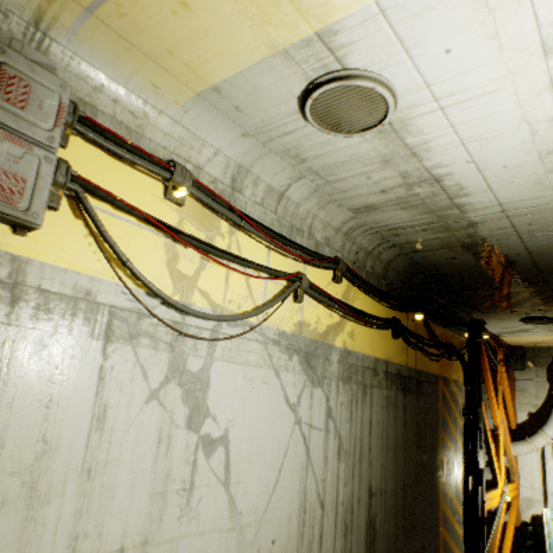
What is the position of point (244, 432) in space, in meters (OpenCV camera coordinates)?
(-0.34, 1.66, 4.67)

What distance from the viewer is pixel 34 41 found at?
3294mm

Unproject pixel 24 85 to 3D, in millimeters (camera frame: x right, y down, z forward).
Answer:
(-1714, -1292, 3064)

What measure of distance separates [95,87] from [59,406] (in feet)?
8.29

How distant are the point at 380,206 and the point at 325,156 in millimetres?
1426

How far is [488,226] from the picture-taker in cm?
627

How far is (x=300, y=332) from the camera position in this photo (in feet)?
18.6

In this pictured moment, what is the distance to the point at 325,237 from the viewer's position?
249 inches

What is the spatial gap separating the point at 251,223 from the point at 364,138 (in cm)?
148

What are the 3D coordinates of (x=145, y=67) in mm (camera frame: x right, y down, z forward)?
(-1089, -1732, 3755)

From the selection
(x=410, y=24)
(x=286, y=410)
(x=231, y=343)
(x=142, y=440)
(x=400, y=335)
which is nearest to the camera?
(x=410, y=24)

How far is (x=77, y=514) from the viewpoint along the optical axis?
3208 millimetres

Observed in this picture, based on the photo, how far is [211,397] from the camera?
4.35 meters

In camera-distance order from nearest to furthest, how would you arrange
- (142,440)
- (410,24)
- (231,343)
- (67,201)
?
(410,24) → (67,201) → (142,440) → (231,343)

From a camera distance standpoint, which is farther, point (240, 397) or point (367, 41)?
point (240, 397)

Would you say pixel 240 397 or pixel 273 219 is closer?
pixel 240 397

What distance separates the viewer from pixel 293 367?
5.46m

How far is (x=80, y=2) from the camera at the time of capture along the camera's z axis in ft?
10.5

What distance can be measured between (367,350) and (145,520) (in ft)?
14.2

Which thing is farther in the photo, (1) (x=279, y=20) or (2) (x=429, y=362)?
(2) (x=429, y=362)

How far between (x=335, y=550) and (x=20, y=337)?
193 inches

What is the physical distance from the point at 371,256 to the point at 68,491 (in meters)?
5.48

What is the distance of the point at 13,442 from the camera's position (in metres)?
2.93
